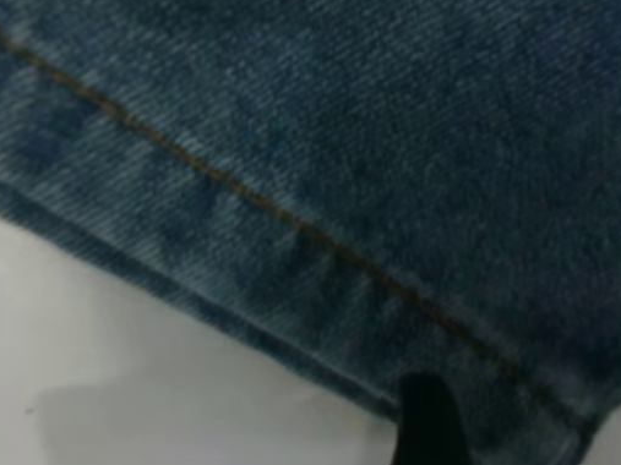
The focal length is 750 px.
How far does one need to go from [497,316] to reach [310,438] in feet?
0.118

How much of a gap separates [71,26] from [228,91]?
0.074 ft

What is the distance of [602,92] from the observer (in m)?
0.110

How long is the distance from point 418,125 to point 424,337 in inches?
1.30

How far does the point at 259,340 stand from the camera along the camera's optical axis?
4.51 inches

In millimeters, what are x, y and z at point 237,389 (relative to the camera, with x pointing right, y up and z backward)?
(-12, -25, -118)

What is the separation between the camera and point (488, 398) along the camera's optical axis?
0.120m

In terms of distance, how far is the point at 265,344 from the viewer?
115 millimetres

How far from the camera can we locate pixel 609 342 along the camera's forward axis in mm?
120

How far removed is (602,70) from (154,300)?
0.240 feet

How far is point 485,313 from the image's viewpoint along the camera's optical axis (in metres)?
0.117

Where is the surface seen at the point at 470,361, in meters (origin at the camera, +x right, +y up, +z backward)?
(0.025, -0.021, -0.119)

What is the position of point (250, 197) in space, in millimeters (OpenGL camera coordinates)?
(-9, 5, -109)

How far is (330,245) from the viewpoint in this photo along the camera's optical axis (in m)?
0.112

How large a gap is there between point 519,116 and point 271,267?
0.043 metres

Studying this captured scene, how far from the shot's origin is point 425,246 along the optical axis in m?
0.114

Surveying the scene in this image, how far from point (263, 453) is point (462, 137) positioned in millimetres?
59

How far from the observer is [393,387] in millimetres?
118
